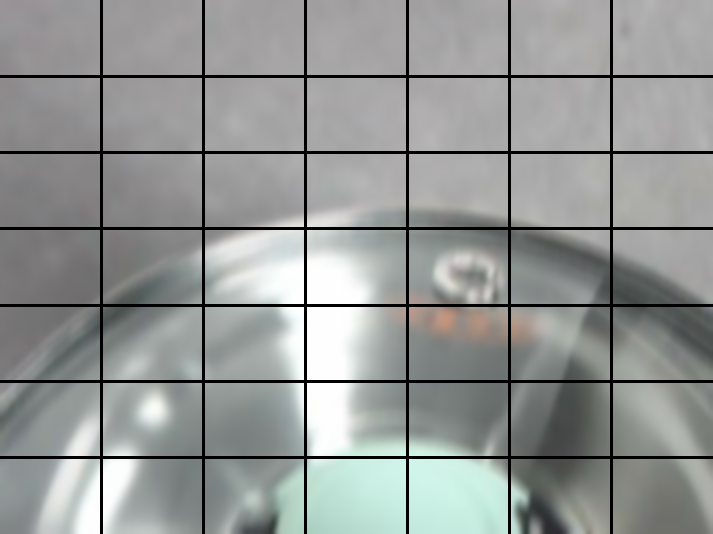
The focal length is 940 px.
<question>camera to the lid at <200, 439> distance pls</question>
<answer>That's 16.6cm.</answer>
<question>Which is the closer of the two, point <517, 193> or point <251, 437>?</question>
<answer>The closer one is point <251, 437>.</answer>
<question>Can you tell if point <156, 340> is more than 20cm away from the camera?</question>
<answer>no</answer>
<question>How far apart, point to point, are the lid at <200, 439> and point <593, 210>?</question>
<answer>My estimate is 27.7cm.</answer>
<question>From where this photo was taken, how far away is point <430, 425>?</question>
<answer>Roughly 16.7cm.</answer>
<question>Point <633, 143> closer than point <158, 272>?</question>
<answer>no</answer>
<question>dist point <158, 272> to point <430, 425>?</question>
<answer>It's about 5.7cm.</answer>
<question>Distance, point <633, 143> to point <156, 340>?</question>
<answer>Straight line: 30.5cm.</answer>
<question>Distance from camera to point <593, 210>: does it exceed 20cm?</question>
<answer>yes</answer>
